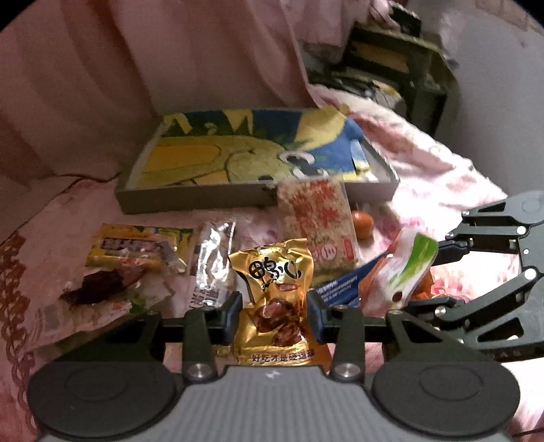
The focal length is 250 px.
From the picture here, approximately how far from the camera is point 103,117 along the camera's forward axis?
13.12 inches

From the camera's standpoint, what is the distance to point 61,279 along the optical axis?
189 millimetres

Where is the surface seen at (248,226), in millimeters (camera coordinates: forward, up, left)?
(273, 12, 28)

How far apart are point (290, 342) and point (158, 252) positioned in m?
0.152

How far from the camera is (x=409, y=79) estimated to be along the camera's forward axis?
62.2 cm

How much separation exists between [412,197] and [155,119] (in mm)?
481

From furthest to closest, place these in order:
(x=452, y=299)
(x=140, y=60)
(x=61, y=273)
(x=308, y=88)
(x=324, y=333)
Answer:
(x=308, y=88)
(x=140, y=60)
(x=61, y=273)
(x=452, y=299)
(x=324, y=333)

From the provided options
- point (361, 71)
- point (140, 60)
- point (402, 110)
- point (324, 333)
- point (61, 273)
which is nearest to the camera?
point (324, 333)

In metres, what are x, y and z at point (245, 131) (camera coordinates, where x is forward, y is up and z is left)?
(0.429, 0.191, 0.050)

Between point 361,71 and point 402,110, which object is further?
point 361,71

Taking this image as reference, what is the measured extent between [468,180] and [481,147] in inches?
59.32

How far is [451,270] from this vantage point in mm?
260

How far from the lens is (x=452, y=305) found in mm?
121

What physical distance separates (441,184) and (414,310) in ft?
1.174

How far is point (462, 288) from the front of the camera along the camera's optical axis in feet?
0.786

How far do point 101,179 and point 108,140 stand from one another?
105 mm

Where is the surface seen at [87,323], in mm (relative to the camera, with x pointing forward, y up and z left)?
(158, -72, 155)

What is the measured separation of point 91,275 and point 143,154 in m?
0.228

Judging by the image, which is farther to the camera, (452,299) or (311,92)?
(311,92)

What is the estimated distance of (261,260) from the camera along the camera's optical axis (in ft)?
0.555

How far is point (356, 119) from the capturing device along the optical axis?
449 millimetres

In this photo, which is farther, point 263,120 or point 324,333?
point 263,120

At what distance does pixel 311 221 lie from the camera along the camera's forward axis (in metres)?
0.243
